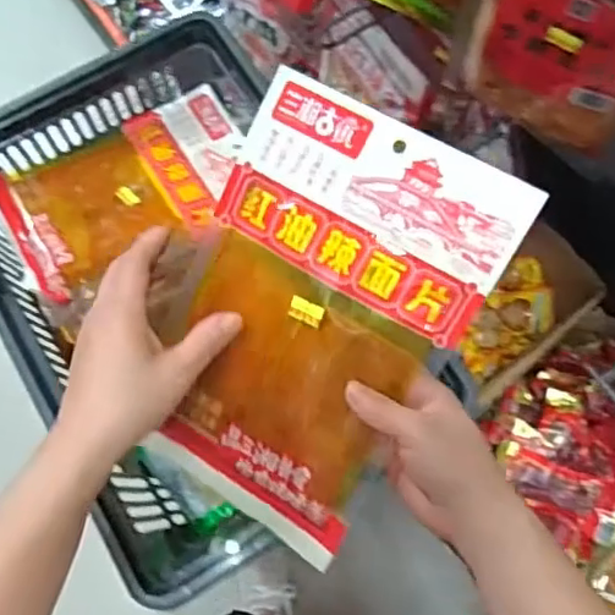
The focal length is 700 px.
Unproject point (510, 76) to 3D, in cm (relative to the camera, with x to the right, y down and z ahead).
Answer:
(16.3, -18.6, 56.7)

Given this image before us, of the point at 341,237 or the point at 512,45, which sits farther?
the point at 512,45

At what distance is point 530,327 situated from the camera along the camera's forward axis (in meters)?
1.100

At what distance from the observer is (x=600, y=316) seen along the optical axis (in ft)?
3.236

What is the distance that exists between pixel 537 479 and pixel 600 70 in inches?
22.97

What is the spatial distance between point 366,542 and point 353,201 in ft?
3.064

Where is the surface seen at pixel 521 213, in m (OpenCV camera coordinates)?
(0.120, -0.053, 0.395)

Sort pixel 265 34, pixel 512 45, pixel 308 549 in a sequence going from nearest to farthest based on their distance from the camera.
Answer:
pixel 308 549, pixel 512 45, pixel 265 34

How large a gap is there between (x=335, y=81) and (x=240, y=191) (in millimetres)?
560

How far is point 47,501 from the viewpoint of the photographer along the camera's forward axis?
0.347m

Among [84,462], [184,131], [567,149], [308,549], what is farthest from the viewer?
[184,131]

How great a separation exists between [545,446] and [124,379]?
73.1 cm

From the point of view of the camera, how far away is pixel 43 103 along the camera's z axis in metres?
0.663

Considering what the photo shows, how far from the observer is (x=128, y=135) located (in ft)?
2.366

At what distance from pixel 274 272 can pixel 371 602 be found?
0.929 metres

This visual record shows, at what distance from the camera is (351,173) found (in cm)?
41.9

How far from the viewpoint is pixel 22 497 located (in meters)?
0.345

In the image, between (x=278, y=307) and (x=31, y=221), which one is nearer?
(x=278, y=307)

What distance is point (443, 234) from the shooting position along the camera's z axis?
404mm

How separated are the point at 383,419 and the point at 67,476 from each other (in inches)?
6.96

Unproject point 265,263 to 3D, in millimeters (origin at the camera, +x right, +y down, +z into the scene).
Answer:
(-26, -28, 440)

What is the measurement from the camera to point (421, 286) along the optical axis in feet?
1.348

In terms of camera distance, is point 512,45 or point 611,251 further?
point 611,251
